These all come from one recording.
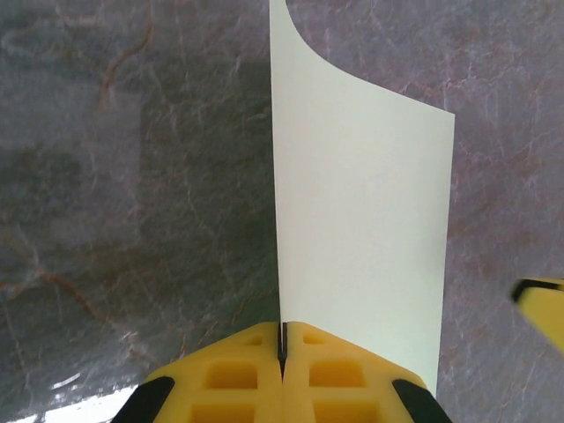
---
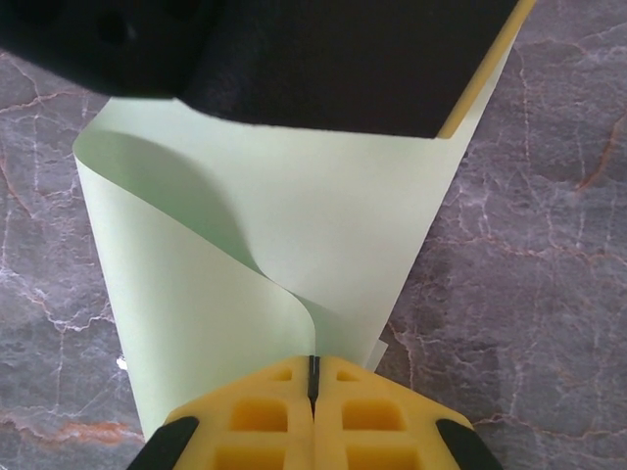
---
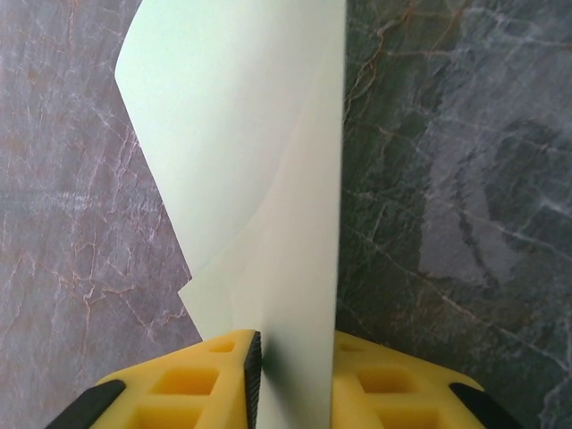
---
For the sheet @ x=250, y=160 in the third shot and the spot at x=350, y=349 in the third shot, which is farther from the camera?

The sheet @ x=250, y=160 in the third shot.

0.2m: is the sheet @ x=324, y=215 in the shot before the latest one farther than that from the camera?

No.

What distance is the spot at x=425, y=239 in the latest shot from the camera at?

0.078m.

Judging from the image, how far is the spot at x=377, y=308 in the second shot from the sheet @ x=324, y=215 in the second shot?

0.027m.

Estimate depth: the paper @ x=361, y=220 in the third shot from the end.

0.169m.

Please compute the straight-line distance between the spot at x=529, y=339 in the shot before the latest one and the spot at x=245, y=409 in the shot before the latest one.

0.065m.

